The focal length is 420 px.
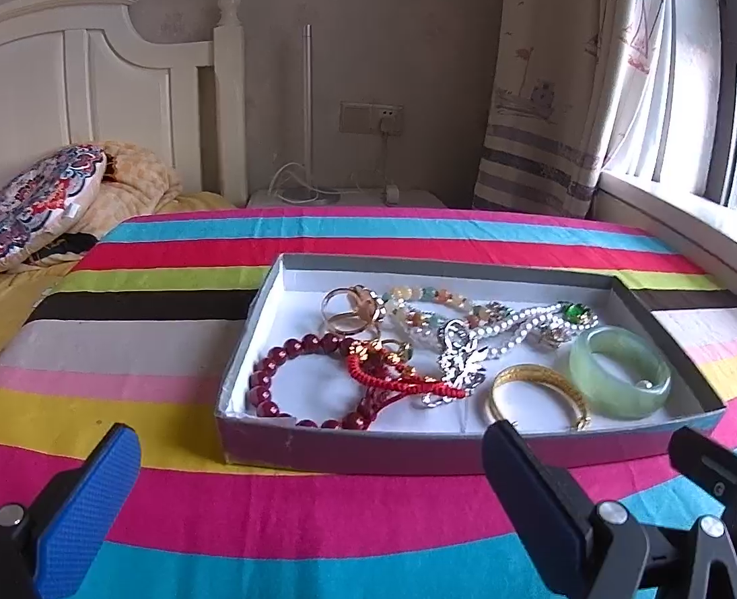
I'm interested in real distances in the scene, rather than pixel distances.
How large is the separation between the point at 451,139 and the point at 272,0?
2.066 feet

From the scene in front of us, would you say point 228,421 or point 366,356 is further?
point 366,356

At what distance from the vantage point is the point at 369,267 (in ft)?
1.017

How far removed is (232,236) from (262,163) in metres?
0.730

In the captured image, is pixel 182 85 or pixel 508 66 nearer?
pixel 508 66

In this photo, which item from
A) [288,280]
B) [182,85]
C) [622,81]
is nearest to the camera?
[288,280]

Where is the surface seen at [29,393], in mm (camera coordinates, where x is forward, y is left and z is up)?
(188, 206, -57)

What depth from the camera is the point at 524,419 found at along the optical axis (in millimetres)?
210

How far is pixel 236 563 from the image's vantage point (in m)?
0.131

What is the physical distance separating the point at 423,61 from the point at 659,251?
31.81 inches

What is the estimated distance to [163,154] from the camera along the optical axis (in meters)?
0.971

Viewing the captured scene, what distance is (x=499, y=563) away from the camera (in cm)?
13.9

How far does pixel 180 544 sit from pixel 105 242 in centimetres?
37.1

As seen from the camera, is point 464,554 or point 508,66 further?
point 508,66

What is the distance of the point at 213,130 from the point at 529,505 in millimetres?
1112

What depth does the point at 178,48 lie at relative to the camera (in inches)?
33.16

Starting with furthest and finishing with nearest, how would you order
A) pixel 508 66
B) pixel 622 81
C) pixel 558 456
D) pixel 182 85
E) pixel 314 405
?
pixel 182 85 > pixel 508 66 > pixel 622 81 > pixel 314 405 > pixel 558 456

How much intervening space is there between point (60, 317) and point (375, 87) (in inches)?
39.22

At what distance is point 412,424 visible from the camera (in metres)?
0.203

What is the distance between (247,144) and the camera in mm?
1030

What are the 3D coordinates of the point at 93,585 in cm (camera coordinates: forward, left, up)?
(10.6, 10.3, -11.3)

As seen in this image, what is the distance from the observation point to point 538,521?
0.249ft

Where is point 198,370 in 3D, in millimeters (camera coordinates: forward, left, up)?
(229, 100, -42)
